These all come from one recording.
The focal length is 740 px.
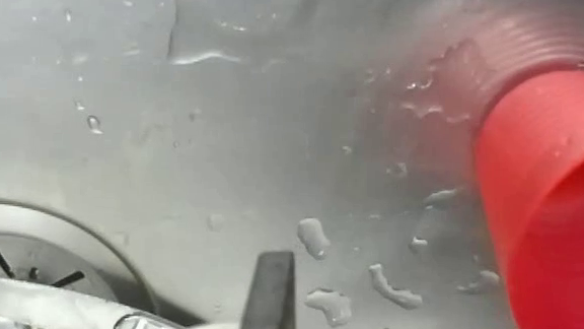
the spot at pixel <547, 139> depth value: 197 mm
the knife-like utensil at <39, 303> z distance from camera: 278 mm
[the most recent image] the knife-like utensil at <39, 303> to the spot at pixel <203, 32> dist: 117 mm
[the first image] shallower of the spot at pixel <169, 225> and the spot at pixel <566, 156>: the spot at pixel <566, 156>
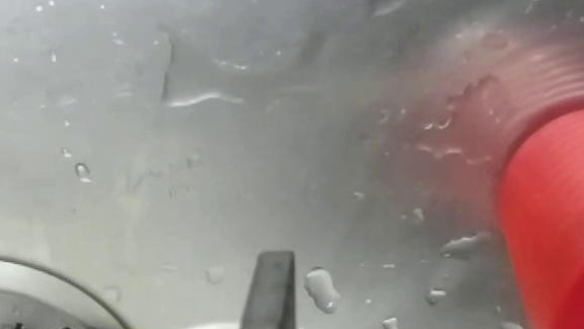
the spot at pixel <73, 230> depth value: 243 mm
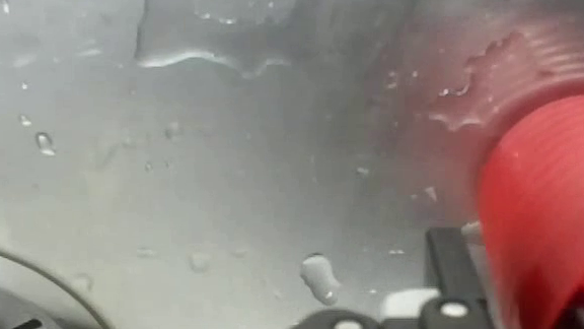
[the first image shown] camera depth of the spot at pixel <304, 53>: 248 mm
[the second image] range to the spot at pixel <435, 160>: 234 mm
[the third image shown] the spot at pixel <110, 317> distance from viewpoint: 228 mm
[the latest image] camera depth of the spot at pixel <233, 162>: 208 mm
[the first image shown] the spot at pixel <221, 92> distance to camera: 253 mm
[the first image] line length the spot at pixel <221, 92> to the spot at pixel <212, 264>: 66 mm
